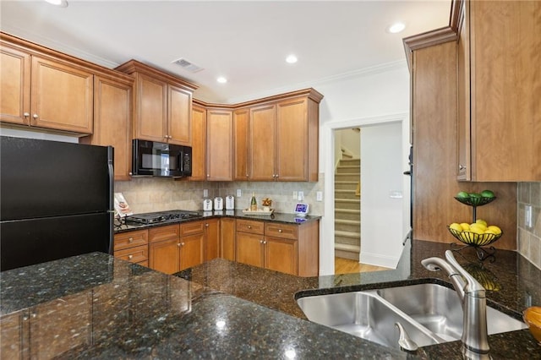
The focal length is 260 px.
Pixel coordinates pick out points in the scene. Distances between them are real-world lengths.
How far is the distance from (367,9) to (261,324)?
2386 millimetres

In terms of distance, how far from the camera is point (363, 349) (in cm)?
50

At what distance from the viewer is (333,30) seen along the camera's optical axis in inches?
92.9

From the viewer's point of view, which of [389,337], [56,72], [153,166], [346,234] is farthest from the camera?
[346,234]

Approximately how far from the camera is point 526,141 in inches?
44.8

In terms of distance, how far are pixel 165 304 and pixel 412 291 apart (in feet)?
3.89

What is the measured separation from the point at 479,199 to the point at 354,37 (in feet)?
5.83

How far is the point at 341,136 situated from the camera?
251 inches

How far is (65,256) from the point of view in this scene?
1.91 meters

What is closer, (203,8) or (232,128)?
(203,8)

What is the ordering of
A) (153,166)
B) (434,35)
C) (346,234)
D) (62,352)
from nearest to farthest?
1. (62,352)
2. (434,35)
3. (153,166)
4. (346,234)

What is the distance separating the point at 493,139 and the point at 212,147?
3290 mm

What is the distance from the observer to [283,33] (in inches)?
94.6

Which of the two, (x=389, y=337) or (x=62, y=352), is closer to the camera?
(x=62, y=352)

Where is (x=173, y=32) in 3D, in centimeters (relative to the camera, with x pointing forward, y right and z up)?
(239, -89, 136)

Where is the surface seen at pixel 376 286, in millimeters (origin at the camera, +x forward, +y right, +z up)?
(1222, 500, -503)

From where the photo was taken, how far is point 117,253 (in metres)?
2.45

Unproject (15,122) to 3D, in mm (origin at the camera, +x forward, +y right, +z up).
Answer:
(2086, -2049, 459)

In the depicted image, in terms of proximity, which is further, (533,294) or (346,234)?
(346,234)

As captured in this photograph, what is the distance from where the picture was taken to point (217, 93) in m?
4.09

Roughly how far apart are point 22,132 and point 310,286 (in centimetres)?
287

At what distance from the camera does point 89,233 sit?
2.05m

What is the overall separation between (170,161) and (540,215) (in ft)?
10.6
